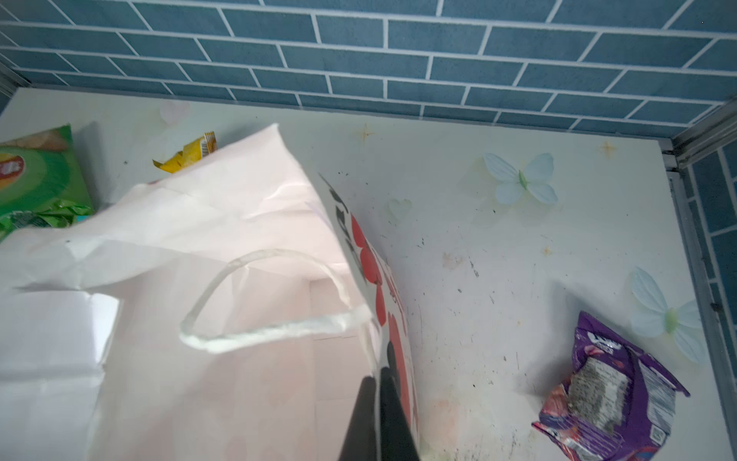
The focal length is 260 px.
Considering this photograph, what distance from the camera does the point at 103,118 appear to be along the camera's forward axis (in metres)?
0.44

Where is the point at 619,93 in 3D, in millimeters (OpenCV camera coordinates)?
(343, -196, 364)

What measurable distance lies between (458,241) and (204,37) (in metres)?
0.45

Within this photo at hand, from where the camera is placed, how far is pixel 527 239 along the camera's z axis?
0.36 metres

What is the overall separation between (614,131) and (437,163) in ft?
0.99

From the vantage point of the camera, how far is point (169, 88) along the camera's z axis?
458 millimetres

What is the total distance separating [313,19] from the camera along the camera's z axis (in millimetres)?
325

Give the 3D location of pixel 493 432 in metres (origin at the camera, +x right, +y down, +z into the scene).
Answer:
(0.134, 0.201, 0.294)

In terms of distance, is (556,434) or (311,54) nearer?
(556,434)

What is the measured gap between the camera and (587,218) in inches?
14.44

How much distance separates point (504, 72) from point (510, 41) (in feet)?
0.13

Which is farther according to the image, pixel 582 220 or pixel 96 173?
pixel 96 173

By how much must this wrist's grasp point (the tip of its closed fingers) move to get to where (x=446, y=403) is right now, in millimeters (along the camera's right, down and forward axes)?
(85, 125, 209)

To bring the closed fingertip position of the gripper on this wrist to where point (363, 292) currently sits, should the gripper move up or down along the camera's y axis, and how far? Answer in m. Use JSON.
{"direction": "up", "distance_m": 0.033}

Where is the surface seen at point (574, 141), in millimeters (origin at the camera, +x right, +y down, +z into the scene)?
(308, -145, 402)

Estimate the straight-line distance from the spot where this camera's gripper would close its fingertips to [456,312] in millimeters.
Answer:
263

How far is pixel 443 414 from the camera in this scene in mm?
300

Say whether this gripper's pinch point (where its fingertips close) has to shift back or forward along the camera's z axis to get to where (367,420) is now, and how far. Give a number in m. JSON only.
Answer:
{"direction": "back", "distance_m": 0.022}

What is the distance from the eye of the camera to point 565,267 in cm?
34.6

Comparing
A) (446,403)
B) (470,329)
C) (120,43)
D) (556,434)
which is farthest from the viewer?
(120,43)

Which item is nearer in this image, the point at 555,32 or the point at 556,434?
the point at 556,434

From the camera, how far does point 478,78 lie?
369 mm

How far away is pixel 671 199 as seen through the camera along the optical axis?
374mm

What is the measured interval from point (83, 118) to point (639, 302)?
0.88 metres

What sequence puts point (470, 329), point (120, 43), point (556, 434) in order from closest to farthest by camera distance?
point (556, 434), point (470, 329), point (120, 43)

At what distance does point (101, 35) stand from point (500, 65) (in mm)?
579

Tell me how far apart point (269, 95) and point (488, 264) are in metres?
0.43
